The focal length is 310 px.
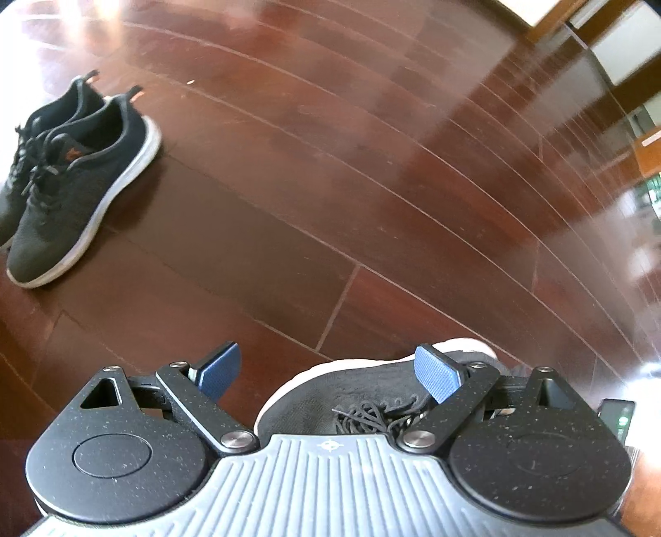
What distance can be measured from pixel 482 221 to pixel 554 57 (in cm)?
152.8

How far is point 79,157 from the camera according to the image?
9.11 inches

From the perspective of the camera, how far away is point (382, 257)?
1.327 feet

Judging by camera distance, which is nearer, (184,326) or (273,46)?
(184,326)

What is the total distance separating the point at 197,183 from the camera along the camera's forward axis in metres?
0.359

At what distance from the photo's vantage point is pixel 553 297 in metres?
0.491

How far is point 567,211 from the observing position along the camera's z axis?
57.8 centimetres

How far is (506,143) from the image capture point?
561 millimetres

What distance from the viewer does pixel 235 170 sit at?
0.377 m

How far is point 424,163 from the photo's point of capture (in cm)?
46.7

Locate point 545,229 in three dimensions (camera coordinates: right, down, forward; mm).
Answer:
(445, -96, 529)

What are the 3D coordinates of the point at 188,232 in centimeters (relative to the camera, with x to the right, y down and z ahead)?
(-17.1, -5.2, 34.2)

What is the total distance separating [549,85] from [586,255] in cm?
74.7

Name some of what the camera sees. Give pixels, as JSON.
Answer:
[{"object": "grey laced shoe", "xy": [355, 393]}]

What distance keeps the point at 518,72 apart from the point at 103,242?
1.168 m

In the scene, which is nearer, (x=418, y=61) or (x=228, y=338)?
(x=228, y=338)

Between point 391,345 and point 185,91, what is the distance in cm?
48.0
